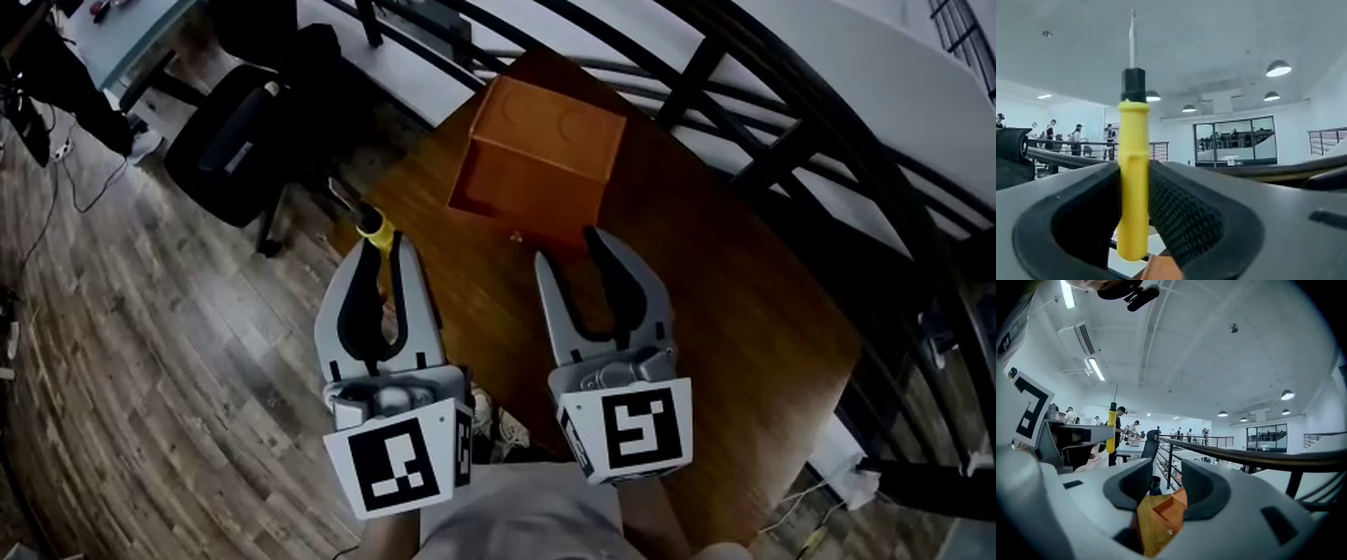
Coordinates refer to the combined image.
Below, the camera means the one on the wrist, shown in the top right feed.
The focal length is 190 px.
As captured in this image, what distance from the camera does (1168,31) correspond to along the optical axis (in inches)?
142.33

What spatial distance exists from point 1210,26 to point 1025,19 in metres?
4.033

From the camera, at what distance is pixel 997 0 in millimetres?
1822

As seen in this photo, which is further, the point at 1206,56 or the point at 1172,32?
the point at 1206,56

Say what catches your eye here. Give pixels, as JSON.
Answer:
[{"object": "screwdriver", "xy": [1132, 171]}]

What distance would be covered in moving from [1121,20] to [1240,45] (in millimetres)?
3087

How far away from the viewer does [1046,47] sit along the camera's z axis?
3240 millimetres

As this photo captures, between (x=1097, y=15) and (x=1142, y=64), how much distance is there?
2372 millimetres

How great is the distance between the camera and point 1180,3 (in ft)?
8.998

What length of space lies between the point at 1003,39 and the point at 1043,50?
0.938 meters

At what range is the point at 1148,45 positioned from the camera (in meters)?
4.125

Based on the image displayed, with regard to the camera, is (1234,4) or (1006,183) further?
(1234,4)

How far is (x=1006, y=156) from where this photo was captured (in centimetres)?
79.4

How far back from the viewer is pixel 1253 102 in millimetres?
6976

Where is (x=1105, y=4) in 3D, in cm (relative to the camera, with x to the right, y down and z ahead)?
(-111.0, -234.5, 254.9)

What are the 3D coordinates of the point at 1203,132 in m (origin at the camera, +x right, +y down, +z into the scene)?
(1.287, -0.280, 7.834)

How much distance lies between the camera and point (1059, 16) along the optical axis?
266.1 centimetres

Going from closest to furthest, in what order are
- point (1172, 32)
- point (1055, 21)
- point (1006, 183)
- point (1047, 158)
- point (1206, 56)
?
1. point (1006, 183)
2. point (1047, 158)
3. point (1055, 21)
4. point (1172, 32)
5. point (1206, 56)
